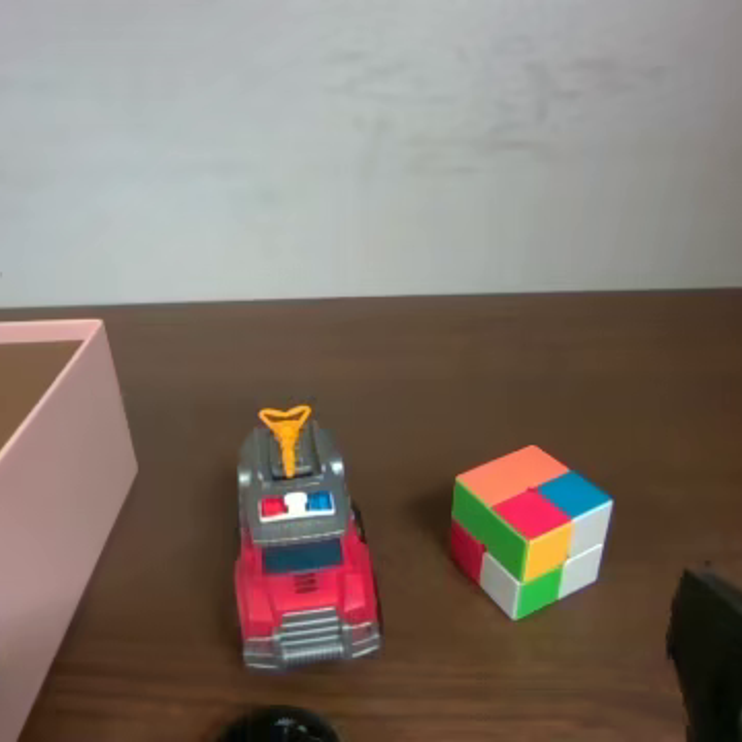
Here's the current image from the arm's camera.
Operator: From this vantage point, how far off is the toy fire truck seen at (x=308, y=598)?
Robot: ~26.0 cm
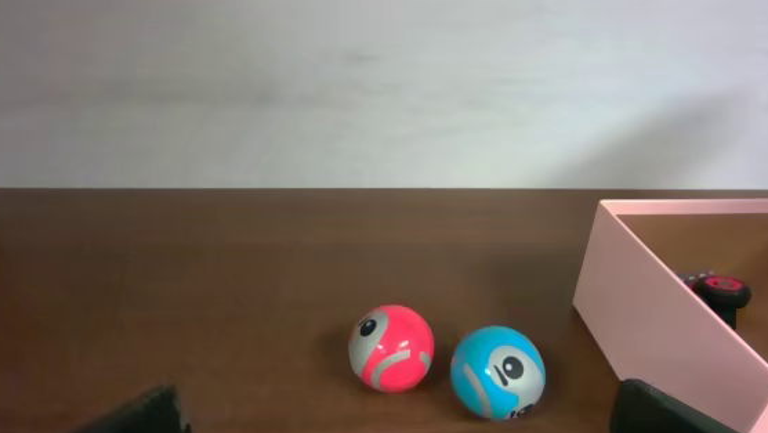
Operator: From this vantage point, how far off is the blue ball?
Robot: ~26.8 cm
